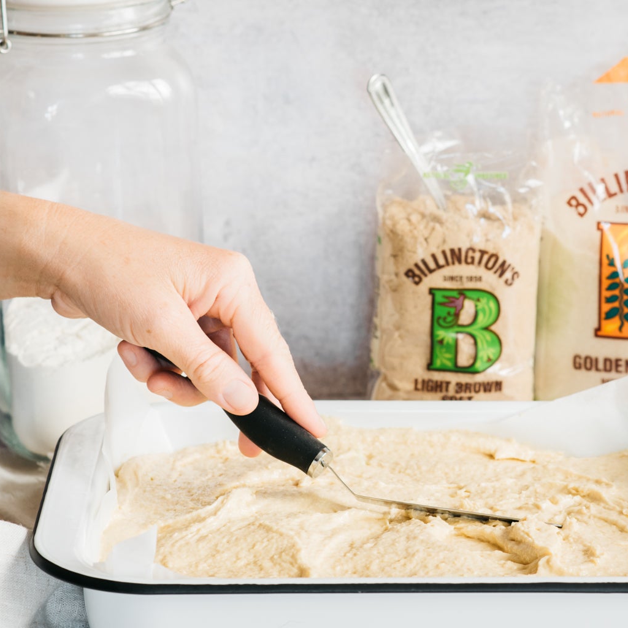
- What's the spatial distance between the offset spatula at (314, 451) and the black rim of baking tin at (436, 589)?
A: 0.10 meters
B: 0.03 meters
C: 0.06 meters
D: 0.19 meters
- A: 0.10 meters
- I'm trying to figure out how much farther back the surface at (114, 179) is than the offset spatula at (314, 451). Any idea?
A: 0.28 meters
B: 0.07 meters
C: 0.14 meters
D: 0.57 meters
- C: 0.14 meters
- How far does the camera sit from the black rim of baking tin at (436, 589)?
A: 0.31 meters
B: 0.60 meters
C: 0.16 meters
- B: 0.60 meters
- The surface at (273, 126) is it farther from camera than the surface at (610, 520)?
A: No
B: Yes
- B: Yes
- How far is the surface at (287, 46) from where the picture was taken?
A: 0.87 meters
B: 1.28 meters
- A: 0.87 meters
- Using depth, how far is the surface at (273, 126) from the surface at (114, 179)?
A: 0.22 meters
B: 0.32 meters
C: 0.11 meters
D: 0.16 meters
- C: 0.11 meters
